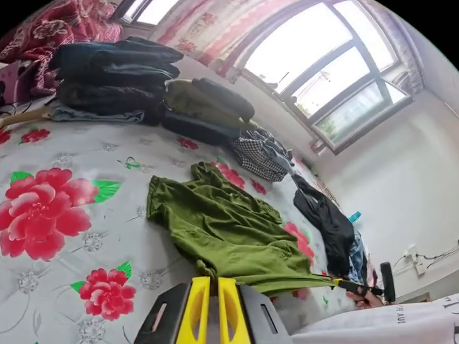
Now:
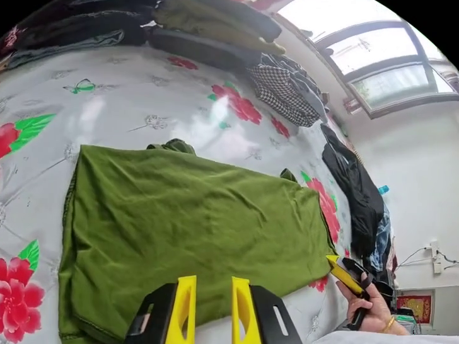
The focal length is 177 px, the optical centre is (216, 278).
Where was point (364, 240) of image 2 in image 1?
[338, 261]
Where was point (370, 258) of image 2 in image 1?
[348, 275]
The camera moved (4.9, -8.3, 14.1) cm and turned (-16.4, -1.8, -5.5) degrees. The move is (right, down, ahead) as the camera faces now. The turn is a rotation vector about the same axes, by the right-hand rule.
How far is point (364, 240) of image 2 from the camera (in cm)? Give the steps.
Same point in image 1: (338, 261)
Lens distortion: too large to triangulate
Depth ≈ 57.4 cm
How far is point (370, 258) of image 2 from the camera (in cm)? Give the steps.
Same point in image 1: (348, 275)
Lens distortion: too large to triangulate
Depth ≈ 69.6 cm
